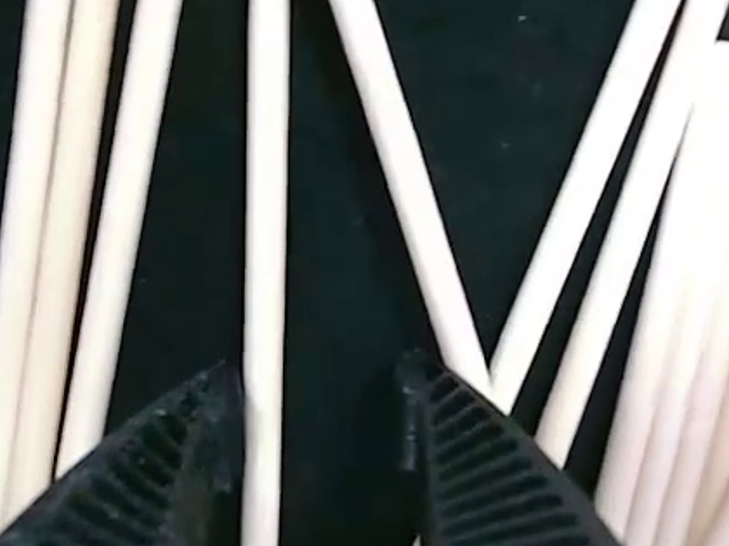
how far apart point [129, 448] and point [561, 14]
Use mm. Just the number.
90
Work out how far point [2, 396] is from the camera's viewpoint. Use mm. Just the number.
114
Measured from the camera, is point [561, 14] farther than point [575, 543]? Write 1 for yes and 0 for no.
1
point [129, 448] vs point [505, 172], which is further away
point [505, 172]
From the camera, how far is point [658, 288]? Use mm. Just the number.
132
I'd like the distance from the camera to point [663, 129]. Use mm. Just the number.
128
